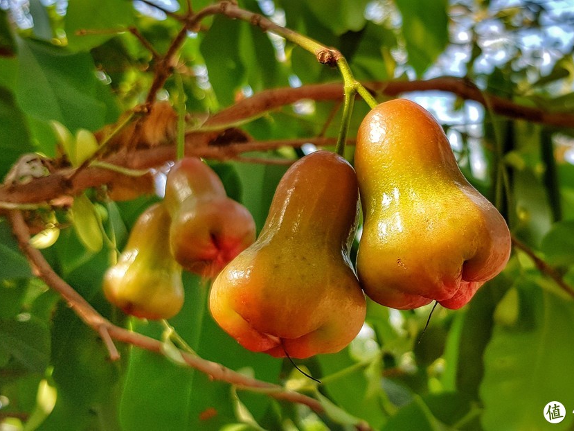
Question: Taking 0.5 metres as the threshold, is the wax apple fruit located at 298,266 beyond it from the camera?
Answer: Nope

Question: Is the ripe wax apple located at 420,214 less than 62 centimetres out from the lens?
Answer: Yep

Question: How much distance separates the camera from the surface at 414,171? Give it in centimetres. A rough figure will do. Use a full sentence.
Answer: In camera coordinates, the surface at 414,171 has a depth of 32 centimetres.

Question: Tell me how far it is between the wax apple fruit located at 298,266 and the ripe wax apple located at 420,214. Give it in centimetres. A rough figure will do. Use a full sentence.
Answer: The wax apple fruit located at 298,266 and the ripe wax apple located at 420,214 sit about 4 centimetres from each other.

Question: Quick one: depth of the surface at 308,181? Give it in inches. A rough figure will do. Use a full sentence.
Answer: The range from the camera to the surface at 308,181 is 13 inches.

